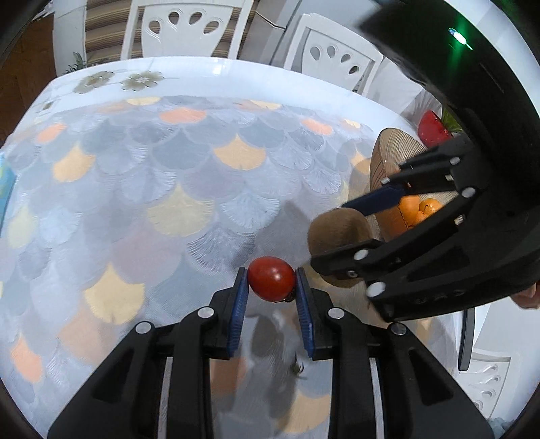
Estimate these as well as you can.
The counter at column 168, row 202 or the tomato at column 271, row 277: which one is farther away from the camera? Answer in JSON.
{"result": "counter"}

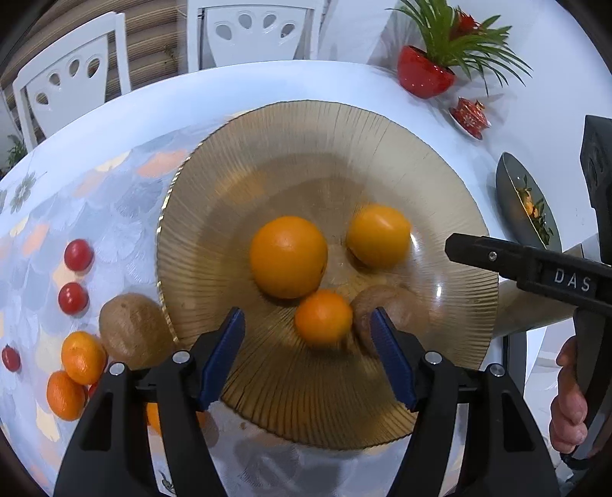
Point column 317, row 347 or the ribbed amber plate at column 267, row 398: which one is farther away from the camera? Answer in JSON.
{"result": "point column 317, row 347"}

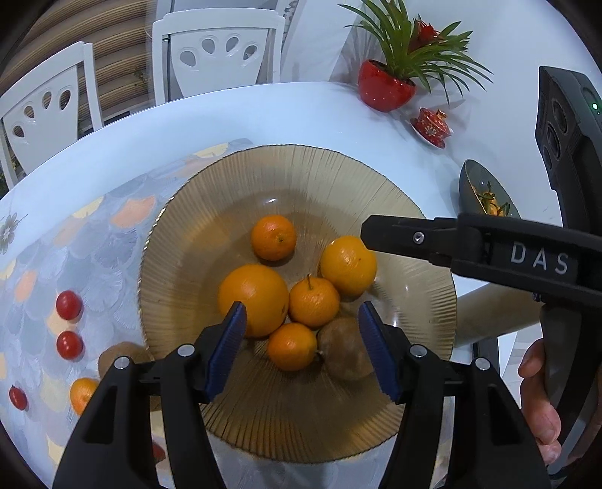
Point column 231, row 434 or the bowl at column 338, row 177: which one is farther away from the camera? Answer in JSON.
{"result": "bowl at column 338, row 177"}

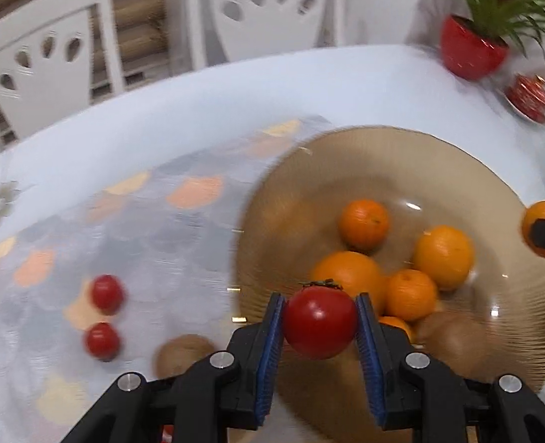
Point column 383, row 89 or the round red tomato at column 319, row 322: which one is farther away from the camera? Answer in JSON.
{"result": "point column 383, row 89"}

